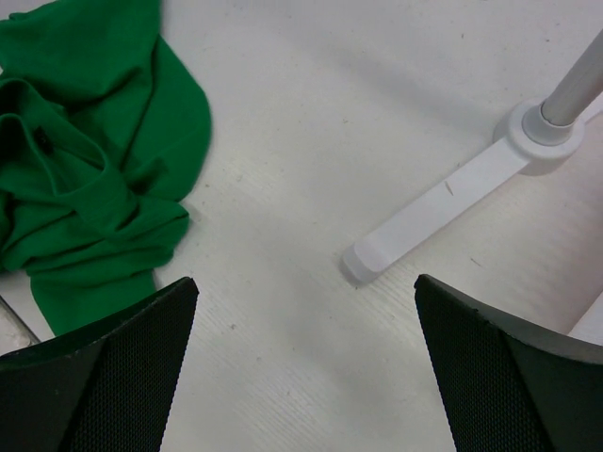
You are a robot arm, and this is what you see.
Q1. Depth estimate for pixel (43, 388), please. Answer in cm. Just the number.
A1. 6.4

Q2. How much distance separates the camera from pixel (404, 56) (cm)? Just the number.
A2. 33.1

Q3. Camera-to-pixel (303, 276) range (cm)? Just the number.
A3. 29.0

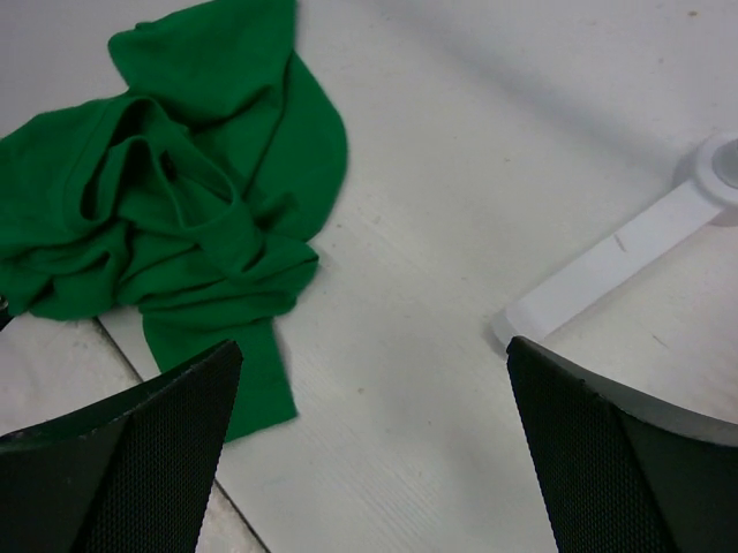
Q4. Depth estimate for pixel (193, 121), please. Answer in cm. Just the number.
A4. 36.7

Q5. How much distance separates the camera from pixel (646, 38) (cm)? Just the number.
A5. 33.5

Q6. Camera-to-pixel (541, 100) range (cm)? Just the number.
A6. 33.7

